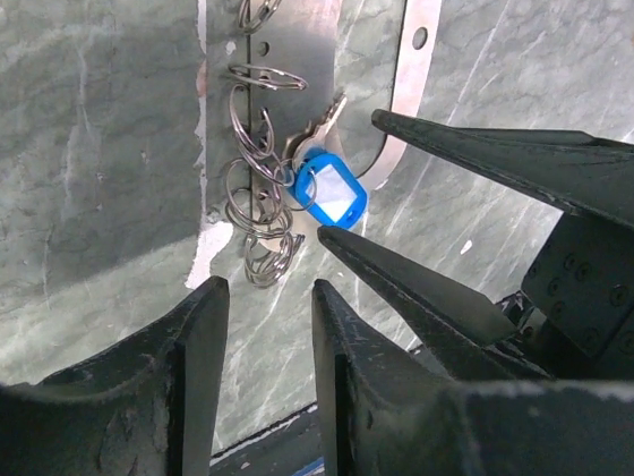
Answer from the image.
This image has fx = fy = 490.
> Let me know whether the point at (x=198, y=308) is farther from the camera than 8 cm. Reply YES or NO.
YES
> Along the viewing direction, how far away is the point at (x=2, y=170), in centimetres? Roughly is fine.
about 12 cm
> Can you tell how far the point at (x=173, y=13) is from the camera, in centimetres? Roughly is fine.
about 12 cm
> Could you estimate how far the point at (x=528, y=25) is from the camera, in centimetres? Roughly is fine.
about 22 cm
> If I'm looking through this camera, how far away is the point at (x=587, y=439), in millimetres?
about 33 mm
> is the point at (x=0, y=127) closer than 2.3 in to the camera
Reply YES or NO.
NO
